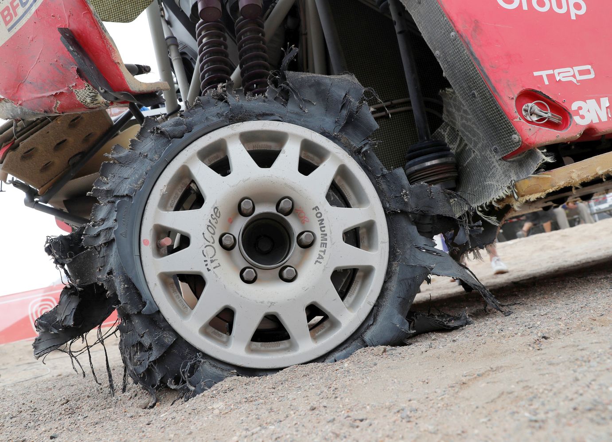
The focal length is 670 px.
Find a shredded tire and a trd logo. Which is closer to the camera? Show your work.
Shredded tire: pixel (208, 116), depth ≈ 111.5 cm
Trd logo: pixel (568, 74), depth ≈ 127.0 cm
Depths: 111.5 < 127.0
Closer: shredded tire
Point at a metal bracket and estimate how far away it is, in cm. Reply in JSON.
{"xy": [98, 76], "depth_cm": 109.0}
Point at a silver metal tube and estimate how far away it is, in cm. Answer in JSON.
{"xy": [176, 60], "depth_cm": 152.2}
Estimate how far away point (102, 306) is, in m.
1.13
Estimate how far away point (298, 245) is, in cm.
109.8
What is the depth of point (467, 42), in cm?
123.2
